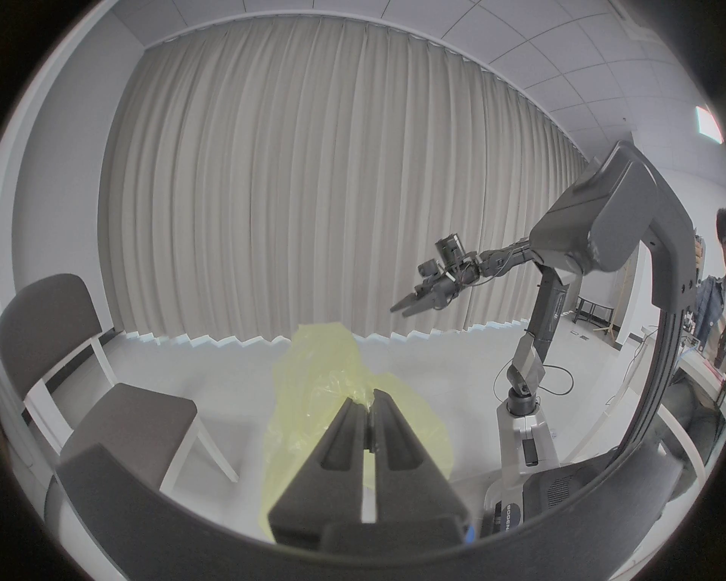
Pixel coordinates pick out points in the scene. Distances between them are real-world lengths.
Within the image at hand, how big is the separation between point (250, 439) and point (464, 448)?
97.6 centimetres

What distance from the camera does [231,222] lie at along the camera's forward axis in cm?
112.6

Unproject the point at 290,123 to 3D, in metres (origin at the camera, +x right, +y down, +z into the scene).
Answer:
(-0.504, -1.153, 1.045)

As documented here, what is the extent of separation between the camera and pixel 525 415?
41.1cm

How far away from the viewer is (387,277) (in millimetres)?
1521

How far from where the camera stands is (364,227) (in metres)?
1.380

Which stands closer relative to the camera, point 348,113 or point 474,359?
point 348,113

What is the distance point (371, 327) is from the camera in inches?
64.40

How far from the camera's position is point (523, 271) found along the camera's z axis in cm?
176.3

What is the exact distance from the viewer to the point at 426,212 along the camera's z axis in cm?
141.9

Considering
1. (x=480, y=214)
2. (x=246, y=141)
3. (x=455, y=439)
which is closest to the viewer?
(x=455, y=439)

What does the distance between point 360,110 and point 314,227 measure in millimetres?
941

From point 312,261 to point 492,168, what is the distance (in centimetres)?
178.5

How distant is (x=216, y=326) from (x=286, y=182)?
1.181m

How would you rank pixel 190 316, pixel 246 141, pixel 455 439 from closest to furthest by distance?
pixel 455 439, pixel 246 141, pixel 190 316

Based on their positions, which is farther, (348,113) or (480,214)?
(480,214)

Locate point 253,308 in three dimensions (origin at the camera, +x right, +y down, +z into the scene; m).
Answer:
(-0.845, 0.134, 1.384)

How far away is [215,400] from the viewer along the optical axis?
2.725 feet

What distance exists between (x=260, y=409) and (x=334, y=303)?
0.874 meters

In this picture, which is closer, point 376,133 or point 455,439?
point 455,439

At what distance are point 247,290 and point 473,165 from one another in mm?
2101

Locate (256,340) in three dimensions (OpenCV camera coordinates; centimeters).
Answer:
(-87.6, 40.1, 146.0)

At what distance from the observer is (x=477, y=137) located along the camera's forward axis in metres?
1.303
